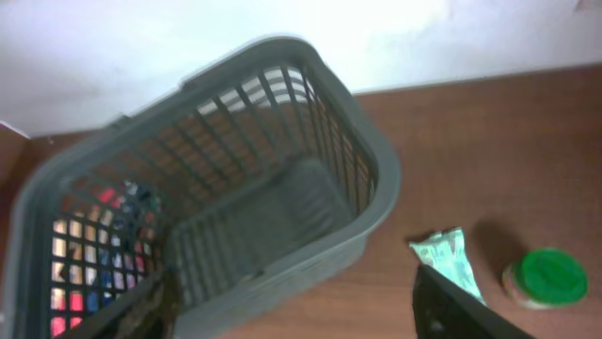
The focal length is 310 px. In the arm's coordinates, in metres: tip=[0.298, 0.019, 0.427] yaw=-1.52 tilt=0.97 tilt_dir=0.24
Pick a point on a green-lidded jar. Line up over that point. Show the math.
Green-lidded jar: pixel (544, 281)
Spot straight below the gripper: (371, 329)
Offset right in the picture ≈ 0.215 m
Offset up in the picture ≈ 0.049 m
Picture right, in the arm's axes = (cos(yaw), sin(yaw)) = (cos(-1.52), sin(-1.52)) = (0.051, -0.999)
Picture up, in the arm's axes = (-sin(yaw), cos(yaw)) = (0.999, 0.051)
Move = offset right · picture right + offset up · picture up = 0.215 · (0.051, -0.999) + 0.049 · (0.999, 0.051) = (0.060, -0.212) m
Target = tip + move = (0.298, 0.019) + (0.060, -0.212) = (0.358, -0.193) m
Distance to move = √(0.060² + (-0.212)²) = 0.220 m
Lined up to begin with (within 0.02 m)? 0.220 ≥ 0.02, so no
